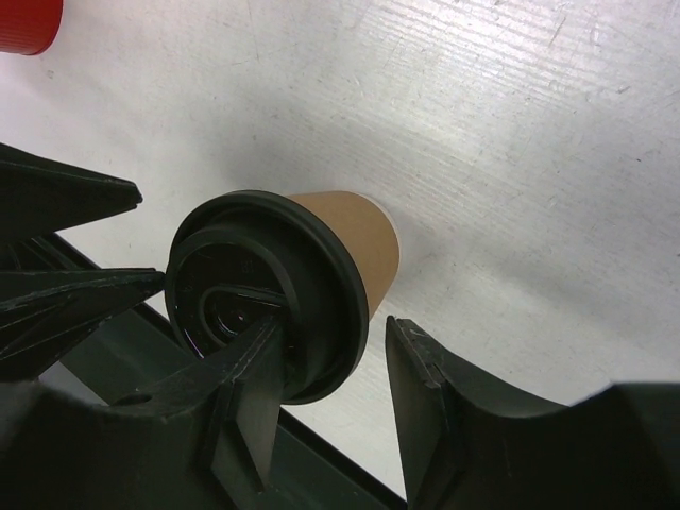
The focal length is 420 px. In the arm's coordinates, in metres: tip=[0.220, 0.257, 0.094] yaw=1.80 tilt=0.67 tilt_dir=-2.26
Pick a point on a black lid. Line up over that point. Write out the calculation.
Black lid: pixel (253, 255)
Going straight down, the gripper lands at: (329, 306)
Offset right in the image ≈ -0.020 m
Offset up in the image ≈ 0.021 m
Image right, in the arm's axes = (cos(yaw), sin(yaw)) = (cos(1.80), sin(1.80)) = (-0.227, 0.974)
Image up, in the arm's axes = (-sin(yaw), cos(yaw)) = (-0.974, -0.227)
Move = offset right × image right + offset up × image up = -0.020 × (-0.227, 0.974) + 0.021 × (-0.974, -0.227) = (-0.016, -0.024) m
New position = tip + move = (0.220, 0.257) + (-0.016, -0.024) = (0.204, 0.233) m
Length of the move = √((-0.016)² + (-0.024)²) = 0.029 m
Already lined up (within 0.02 m)? 0.029 ≥ 0.02, so no
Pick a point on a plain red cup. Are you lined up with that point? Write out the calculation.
Plain red cup: pixel (29, 21)
Going straight down, the gripper lands at: (329, 306)
Offset right in the image ≈ -0.271 m
Offset up in the image ≈ 0.121 m
Image right, in the arm's axes = (cos(yaw), sin(yaw)) = (cos(1.80), sin(1.80)) = (-0.227, 0.974)
Image up, in the arm's axes = (-sin(yaw), cos(yaw)) = (-0.974, -0.227)
Move = offset right × image right + offset up × image up = -0.271 × (-0.227, 0.974) + 0.121 × (-0.974, -0.227) = (-0.056, -0.291) m
New position = tip + move = (0.220, 0.257) + (-0.056, -0.291) = (0.164, -0.034) m
Length of the move = √((-0.056)² + (-0.291)²) = 0.296 m
Lined up (within 0.02 m)? 0.296 ≥ 0.02, so no
